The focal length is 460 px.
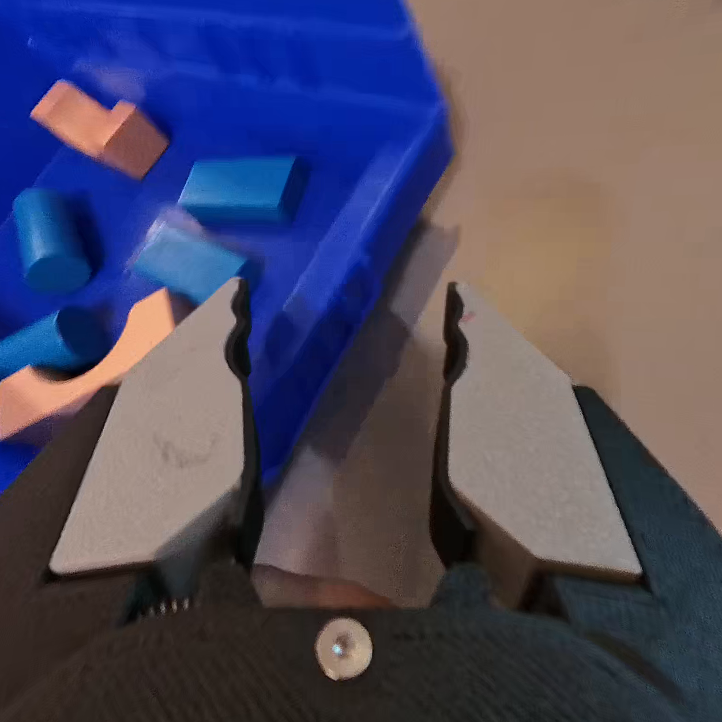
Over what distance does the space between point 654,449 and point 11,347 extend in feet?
0.865

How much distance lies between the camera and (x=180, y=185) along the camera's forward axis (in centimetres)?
25.3

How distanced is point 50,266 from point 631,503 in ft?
0.873

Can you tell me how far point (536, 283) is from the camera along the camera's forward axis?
0.584 feet

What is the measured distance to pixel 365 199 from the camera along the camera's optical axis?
0.509ft

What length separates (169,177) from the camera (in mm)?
258

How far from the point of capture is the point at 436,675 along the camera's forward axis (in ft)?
0.167

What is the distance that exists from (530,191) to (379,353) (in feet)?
0.303

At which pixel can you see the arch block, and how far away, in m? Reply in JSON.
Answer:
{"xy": [66, 399], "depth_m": 0.189}

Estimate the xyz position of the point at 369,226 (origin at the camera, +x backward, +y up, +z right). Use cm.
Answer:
(-15.1, 4.6, 0.3)

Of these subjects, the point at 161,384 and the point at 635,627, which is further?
the point at 161,384

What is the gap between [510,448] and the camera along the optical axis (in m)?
0.080

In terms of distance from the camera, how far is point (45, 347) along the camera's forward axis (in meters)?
0.206

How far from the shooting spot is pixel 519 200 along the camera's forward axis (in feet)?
0.625

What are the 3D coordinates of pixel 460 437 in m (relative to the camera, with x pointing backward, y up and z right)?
(-0.082, -0.013, 0.017)

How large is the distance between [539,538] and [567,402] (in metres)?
0.031
